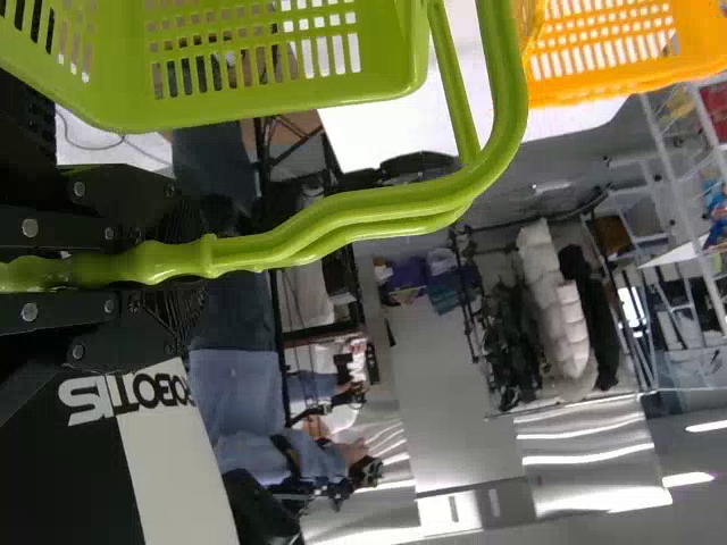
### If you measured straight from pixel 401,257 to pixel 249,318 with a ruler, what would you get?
Approximately 3.275 metres.

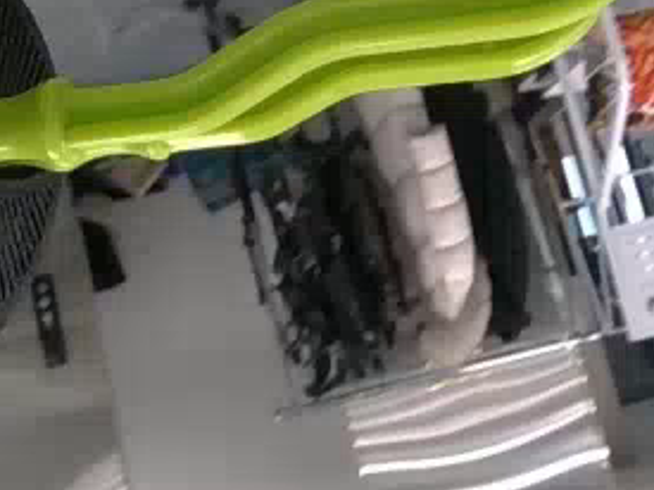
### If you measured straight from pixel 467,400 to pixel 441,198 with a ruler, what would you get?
Approximately 0.980 metres.

